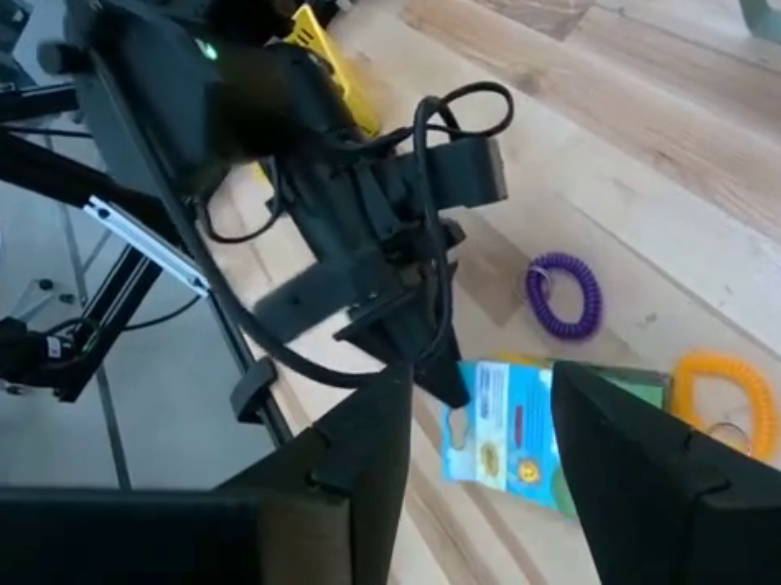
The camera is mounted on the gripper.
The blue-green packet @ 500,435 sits 18.7 centimetres from the gripper's fingertips.
